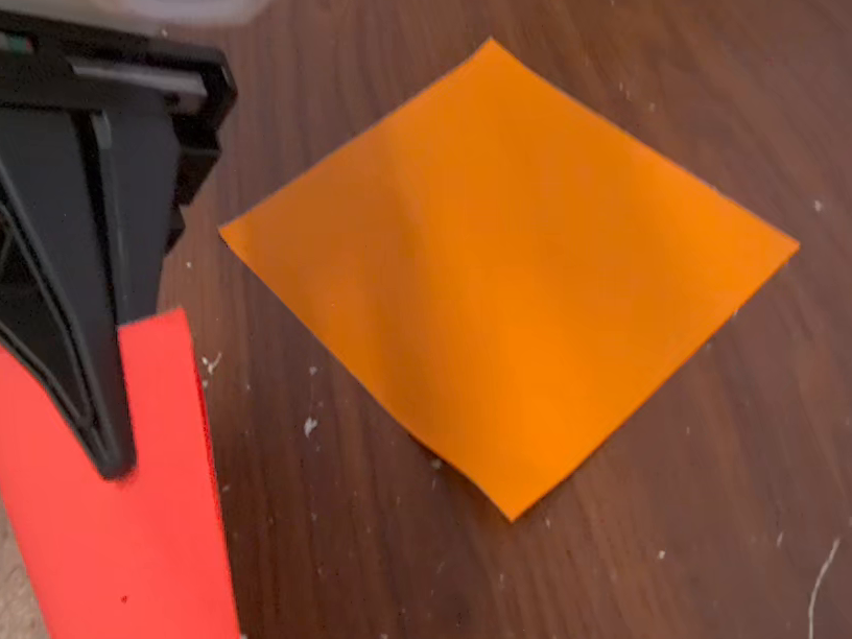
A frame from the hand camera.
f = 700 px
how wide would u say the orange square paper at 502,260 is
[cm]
19.1 cm
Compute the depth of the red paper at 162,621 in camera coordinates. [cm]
15.4 cm
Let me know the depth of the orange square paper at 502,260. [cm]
32.8 cm
